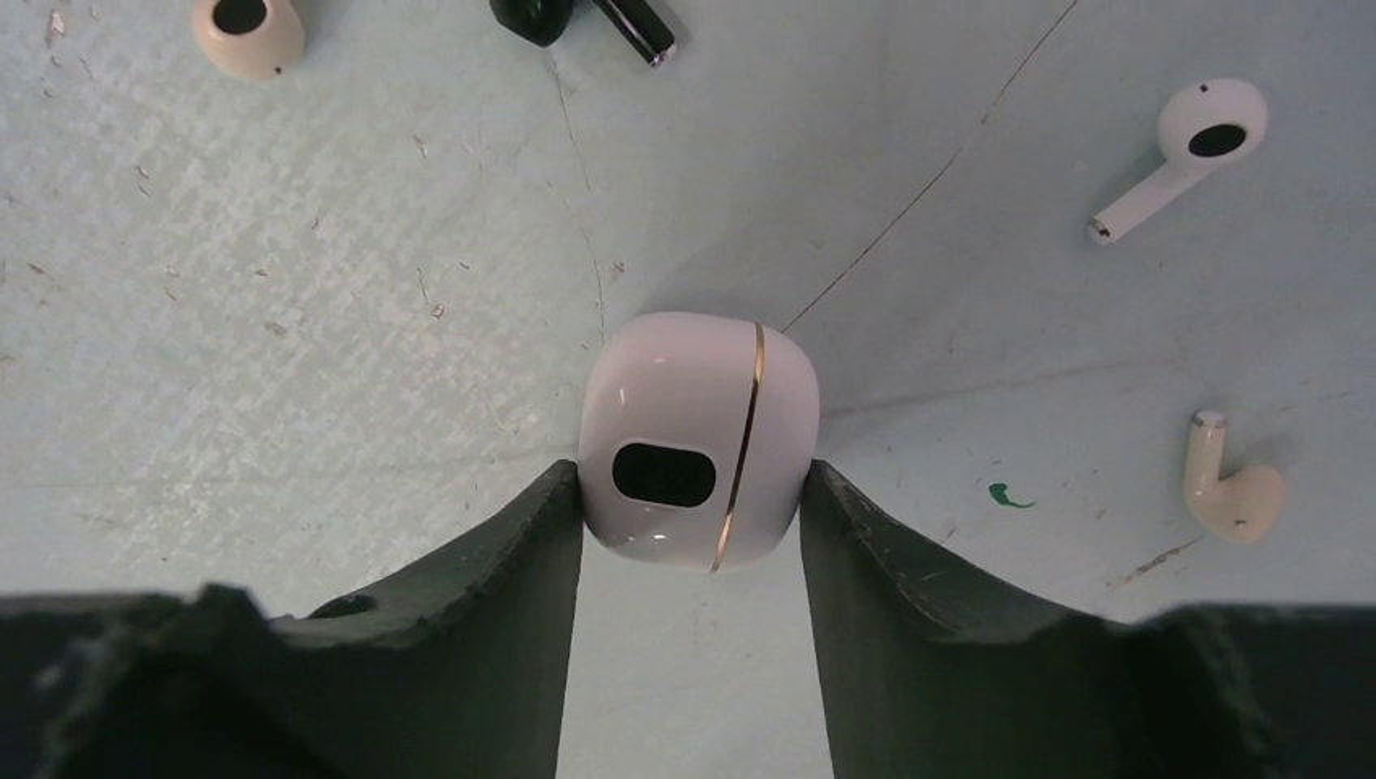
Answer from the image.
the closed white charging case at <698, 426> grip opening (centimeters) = 4
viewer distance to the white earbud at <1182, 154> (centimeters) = 12
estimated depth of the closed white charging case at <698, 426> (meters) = 0.12
